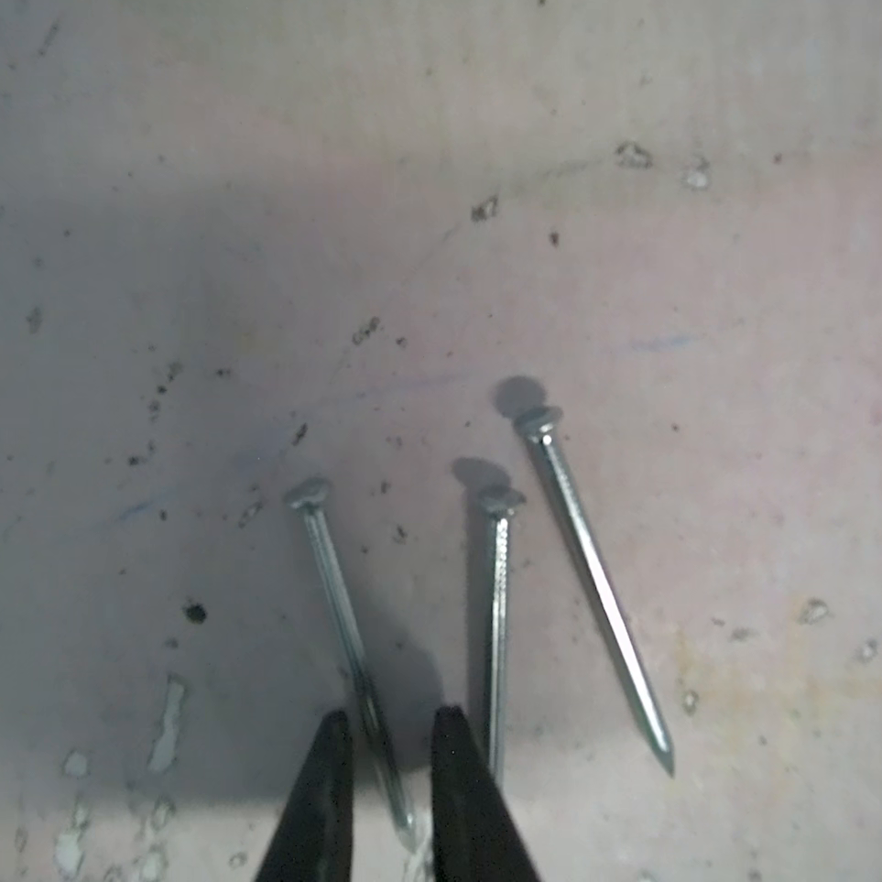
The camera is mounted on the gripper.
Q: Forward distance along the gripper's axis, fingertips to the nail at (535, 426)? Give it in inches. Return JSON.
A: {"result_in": 0.4}
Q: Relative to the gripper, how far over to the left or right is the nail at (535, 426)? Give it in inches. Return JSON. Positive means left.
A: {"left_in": -0.8}
